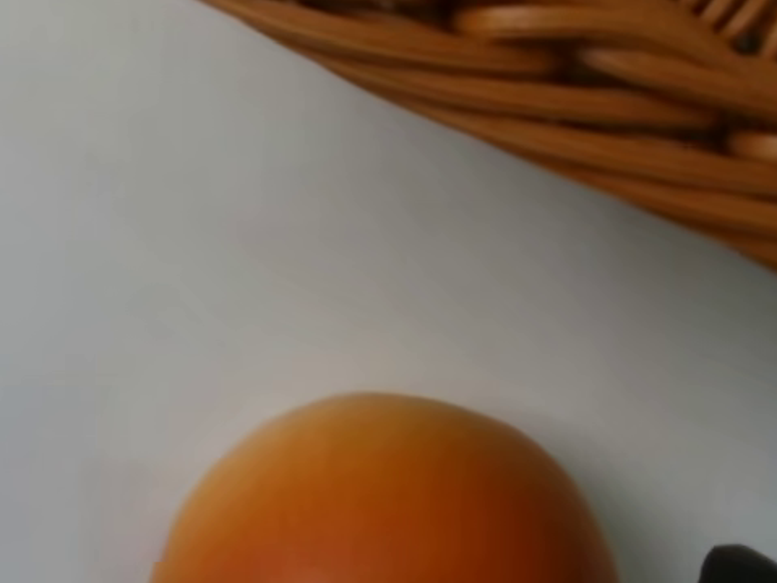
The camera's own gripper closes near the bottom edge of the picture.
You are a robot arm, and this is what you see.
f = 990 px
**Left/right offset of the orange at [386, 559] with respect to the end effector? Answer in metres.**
0.011 to the right

